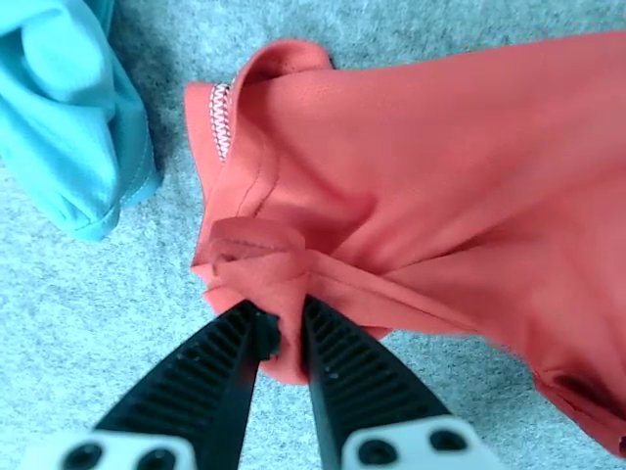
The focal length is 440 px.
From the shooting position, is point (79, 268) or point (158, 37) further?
point (79, 268)

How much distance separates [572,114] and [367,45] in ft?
0.233

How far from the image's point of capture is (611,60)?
0.147 m

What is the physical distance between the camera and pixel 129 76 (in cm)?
16.0

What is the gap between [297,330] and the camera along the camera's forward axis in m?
0.120

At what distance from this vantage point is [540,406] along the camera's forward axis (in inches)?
9.67

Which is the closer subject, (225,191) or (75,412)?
(225,191)

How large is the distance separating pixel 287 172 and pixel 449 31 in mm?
74

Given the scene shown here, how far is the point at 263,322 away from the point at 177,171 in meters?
0.084

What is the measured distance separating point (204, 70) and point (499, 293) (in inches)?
5.60

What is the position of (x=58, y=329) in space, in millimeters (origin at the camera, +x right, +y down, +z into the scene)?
(-117, 48, 215)

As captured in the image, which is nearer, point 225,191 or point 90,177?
point 90,177

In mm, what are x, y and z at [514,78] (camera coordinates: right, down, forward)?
(67, -48, 141)

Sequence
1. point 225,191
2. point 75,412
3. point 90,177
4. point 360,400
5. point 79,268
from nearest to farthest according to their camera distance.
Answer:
point 360,400, point 90,177, point 225,191, point 79,268, point 75,412

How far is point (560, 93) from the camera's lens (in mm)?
143

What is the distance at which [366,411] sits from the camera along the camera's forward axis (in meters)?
0.083

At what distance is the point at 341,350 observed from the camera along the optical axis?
0.101 meters

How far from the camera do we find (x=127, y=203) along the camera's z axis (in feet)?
0.560

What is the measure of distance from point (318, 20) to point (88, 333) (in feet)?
0.575

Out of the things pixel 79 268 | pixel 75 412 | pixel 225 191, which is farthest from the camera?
pixel 75 412

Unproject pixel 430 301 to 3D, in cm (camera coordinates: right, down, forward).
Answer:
(4.9, 2.7, 17.0)

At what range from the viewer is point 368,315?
166 mm

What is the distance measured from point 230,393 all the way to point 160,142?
0.367ft
